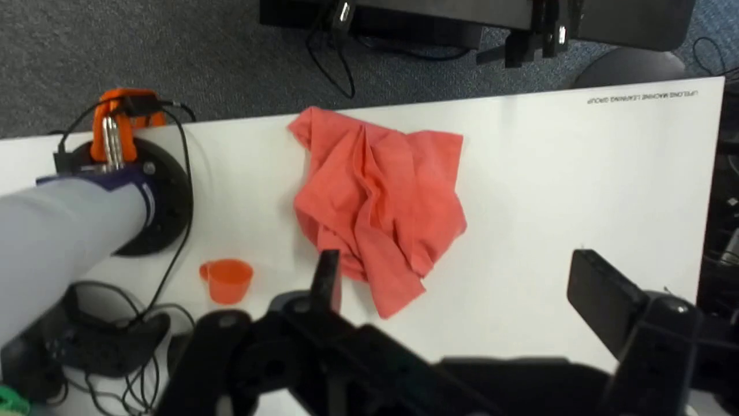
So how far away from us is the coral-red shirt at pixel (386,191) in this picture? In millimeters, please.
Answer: 487 millimeters
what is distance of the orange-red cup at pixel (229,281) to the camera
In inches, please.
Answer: 22.3 inches
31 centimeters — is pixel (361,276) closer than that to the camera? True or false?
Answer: False
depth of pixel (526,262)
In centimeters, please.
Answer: 63.3 centimeters
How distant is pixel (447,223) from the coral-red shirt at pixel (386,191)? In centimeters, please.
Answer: 9.6 centimeters
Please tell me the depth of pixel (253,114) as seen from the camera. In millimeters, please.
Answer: 1308 millimeters
